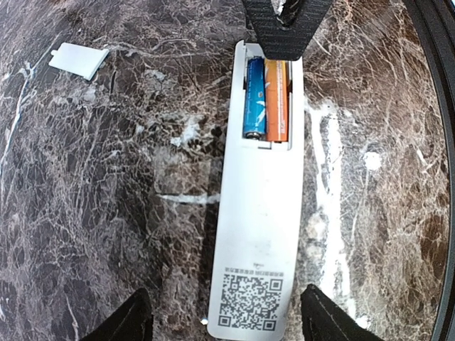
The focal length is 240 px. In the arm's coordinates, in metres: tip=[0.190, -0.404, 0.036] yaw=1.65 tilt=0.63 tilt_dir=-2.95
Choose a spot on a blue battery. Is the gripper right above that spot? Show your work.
Blue battery: pixel (254, 101)
Where the gripper would land: (227, 299)
Error right in the image ≈ 0.015 m
Error up in the image ≈ 0.088 m
Image right, in the arm's axes = (cos(yaw), sin(yaw)) = (cos(1.65), sin(1.65)) = (-0.079, 0.997)
Image up, in the arm's axes = (-sin(yaw), cos(yaw)) = (-0.997, -0.079)
Move = error right × image right + error up × image up = 0.015 × (-0.079, 0.997) + 0.088 × (-0.997, -0.079) = (-0.089, 0.008) m
Goal = tip + move = (0.190, -0.404) + (-0.089, 0.008) = (0.101, -0.396) m
Distance to move = √((-0.089)² + 0.008²) = 0.089 m
Lined up (within 0.02 m)? 0.089 ≥ 0.02, so no
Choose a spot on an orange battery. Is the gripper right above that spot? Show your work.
Orange battery: pixel (277, 115)
Where the gripper would land: (227, 299)
Error right in the image ≈ 0.025 m
Error up in the image ≈ 0.080 m
Image right, in the arm's axes = (cos(yaw), sin(yaw)) = (cos(1.65), sin(1.65)) = (-0.079, 0.997)
Image up, in the arm's axes = (-sin(yaw), cos(yaw)) = (-0.997, -0.079)
Move = error right × image right + error up × image up = 0.025 × (-0.079, 0.997) + 0.080 × (-0.997, -0.079) = (-0.082, 0.019) m
Goal = tip + move = (0.190, -0.404) + (-0.082, 0.019) = (0.108, -0.385) m
Distance to move = √((-0.082)² + 0.019²) = 0.084 m
Lined up (within 0.02 m)? 0.084 ≥ 0.02, so no
